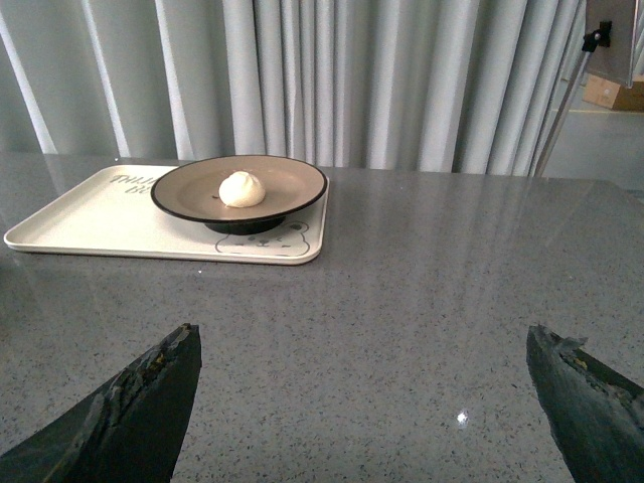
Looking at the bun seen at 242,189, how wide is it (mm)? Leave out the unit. 57
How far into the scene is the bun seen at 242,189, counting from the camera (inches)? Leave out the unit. 19.7
